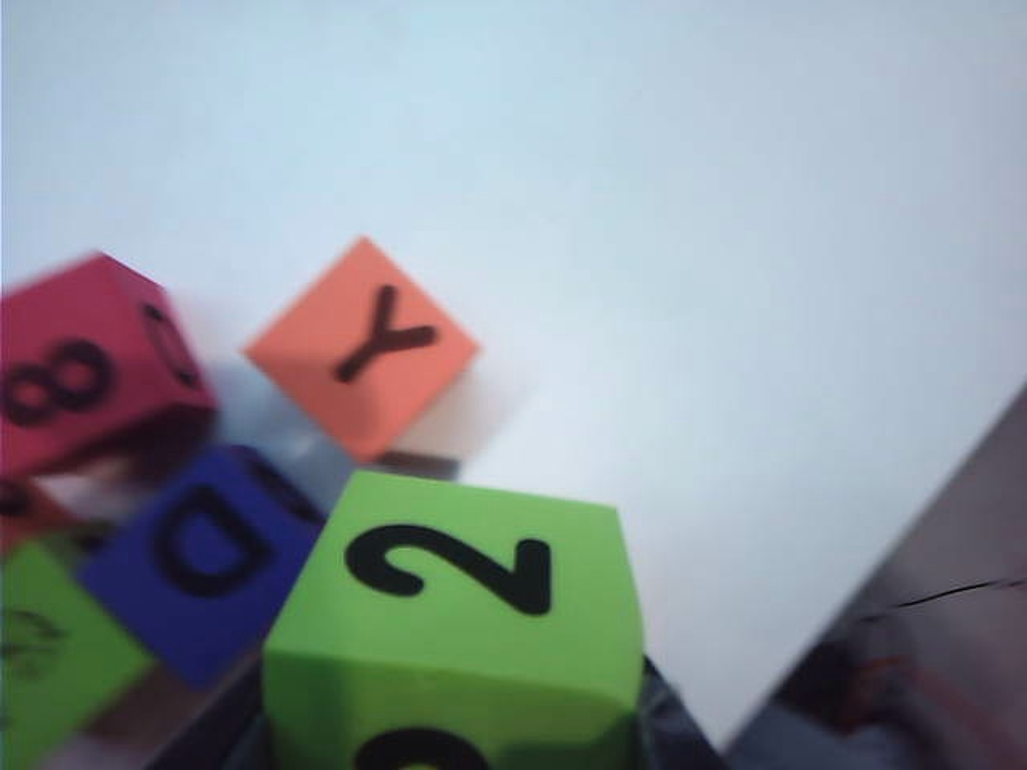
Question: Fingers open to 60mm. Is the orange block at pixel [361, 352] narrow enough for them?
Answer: yes

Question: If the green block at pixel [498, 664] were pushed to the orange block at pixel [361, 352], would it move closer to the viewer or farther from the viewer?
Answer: farther

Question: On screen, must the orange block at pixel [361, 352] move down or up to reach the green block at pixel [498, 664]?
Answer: down

